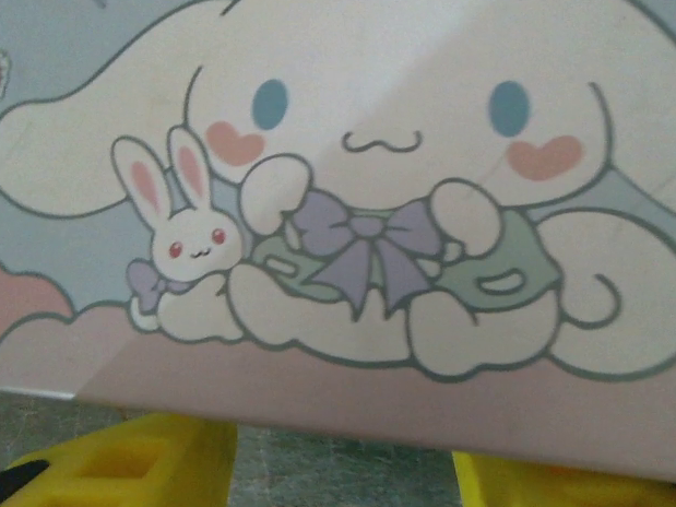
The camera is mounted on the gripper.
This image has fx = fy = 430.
camera to the light-blue rectangular cartoon-dog tin at (370, 213) distance pls
Approximately 5.8 cm.

Find the depth of point (137, 95).
Approximately 6.7 cm.

What distance is there between point (76, 252) and the light-blue rectangular cartoon-dog tin at (370, 213)?
Approximately 4.4 cm.

Based on this photo, what's the distance between point (137, 95) and point (44, 222)?
Approximately 2.4 cm.

